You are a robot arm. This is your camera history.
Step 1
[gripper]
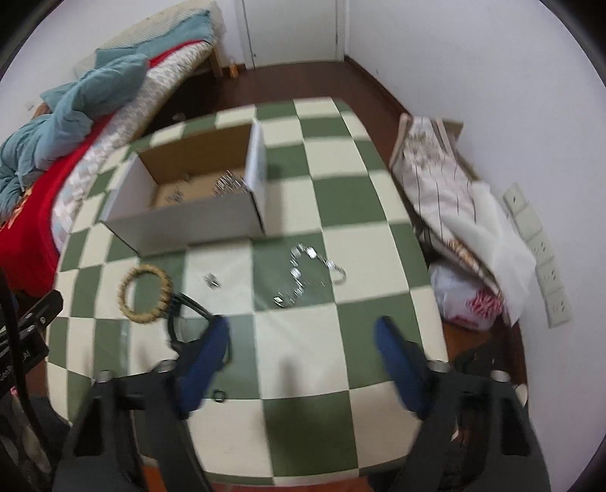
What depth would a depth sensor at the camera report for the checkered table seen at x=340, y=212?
Roughly 10.2 inches
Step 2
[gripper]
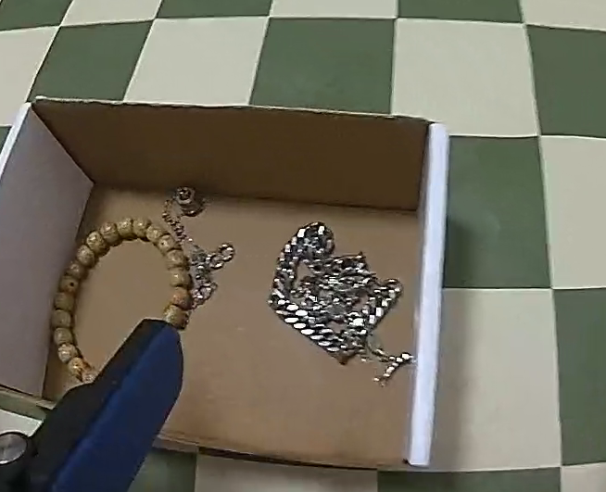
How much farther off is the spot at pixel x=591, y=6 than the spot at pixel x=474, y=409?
Roughly 2.8 inches
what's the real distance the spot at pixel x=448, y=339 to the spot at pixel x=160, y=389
Roughly 6.4 inches
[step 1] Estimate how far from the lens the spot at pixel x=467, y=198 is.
Roughly 21.2 inches
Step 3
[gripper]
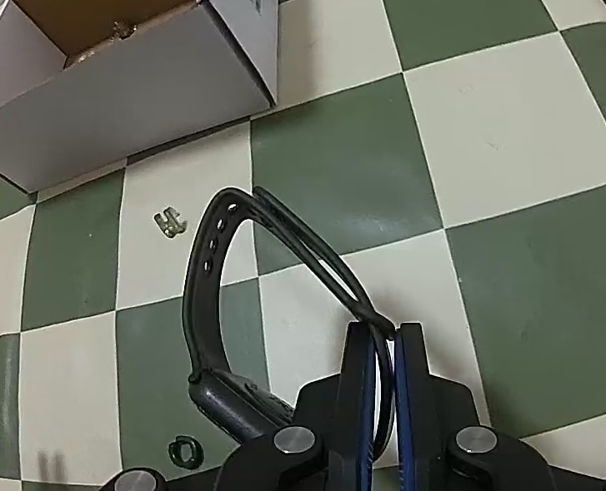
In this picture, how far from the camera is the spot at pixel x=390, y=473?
Roughly 6.4 inches
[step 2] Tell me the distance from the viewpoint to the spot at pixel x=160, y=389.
Roughly 4.1 inches
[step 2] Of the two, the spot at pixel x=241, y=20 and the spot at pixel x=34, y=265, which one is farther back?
The spot at pixel x=241, y=20
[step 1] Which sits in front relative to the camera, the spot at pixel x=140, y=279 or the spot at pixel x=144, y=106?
The spot at pixel x=140, y=279
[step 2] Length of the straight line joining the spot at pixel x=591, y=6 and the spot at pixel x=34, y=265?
Roughly 13.5 inches
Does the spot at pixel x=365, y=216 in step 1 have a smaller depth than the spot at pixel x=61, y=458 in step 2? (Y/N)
N
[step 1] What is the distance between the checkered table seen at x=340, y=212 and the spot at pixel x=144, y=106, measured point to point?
Roughly 32.6 inches
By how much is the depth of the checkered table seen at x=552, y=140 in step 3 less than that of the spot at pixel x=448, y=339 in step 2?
2.3 inches
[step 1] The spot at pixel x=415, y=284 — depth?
Roughly 8.5 inches
